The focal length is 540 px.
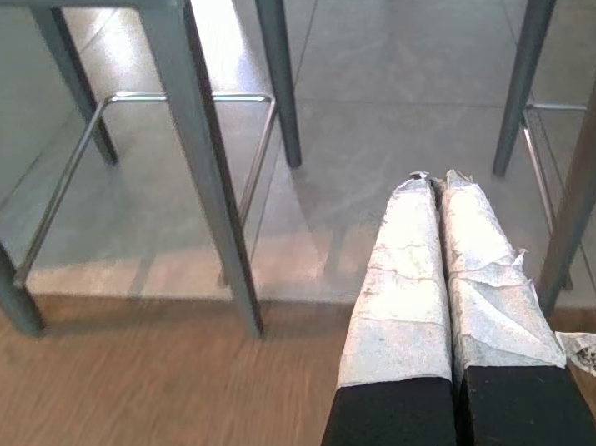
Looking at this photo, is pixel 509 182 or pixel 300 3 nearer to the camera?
pixel 509 182

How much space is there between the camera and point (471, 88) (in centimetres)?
128.8

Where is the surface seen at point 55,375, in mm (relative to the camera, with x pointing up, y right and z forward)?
(-222, -345, 845)

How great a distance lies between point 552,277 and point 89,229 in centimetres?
80.3

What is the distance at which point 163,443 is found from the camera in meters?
0.755

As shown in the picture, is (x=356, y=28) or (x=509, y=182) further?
(x=356, y=28)

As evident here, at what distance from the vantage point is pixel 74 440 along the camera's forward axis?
0.774 metres

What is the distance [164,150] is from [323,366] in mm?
621

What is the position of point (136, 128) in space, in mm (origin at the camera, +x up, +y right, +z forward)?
(208, -348, 1264)

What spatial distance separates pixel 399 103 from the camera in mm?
1265

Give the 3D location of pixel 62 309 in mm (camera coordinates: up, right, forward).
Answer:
(-137, -368, 928)

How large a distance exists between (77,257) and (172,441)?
0.399 meters

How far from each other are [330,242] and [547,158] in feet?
1.677

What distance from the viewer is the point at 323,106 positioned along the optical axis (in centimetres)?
128.2

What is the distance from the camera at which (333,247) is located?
0.968m

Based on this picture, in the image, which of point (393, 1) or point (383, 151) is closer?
point (383, 151)

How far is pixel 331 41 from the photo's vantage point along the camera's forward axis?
1.500m

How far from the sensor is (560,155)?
1.093m

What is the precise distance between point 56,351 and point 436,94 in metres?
0.950

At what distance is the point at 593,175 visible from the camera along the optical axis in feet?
1.870

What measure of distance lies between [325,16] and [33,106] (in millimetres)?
831
